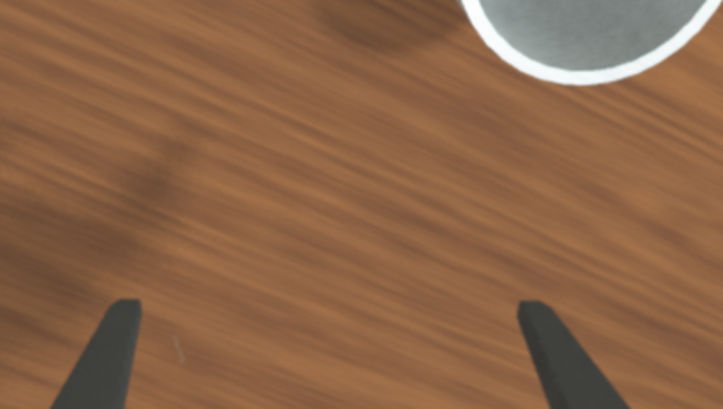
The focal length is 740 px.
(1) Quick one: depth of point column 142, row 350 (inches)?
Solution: It's roughly 12 in from the lens.
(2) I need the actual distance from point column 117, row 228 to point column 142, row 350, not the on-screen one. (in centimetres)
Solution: About 5 cm.
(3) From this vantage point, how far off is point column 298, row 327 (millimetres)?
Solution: Looks like 301 mm.
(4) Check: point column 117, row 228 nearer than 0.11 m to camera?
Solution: no
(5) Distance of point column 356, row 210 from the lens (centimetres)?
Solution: 28 cm from the camera.
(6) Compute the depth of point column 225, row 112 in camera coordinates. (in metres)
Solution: The depth is 0.26 m.
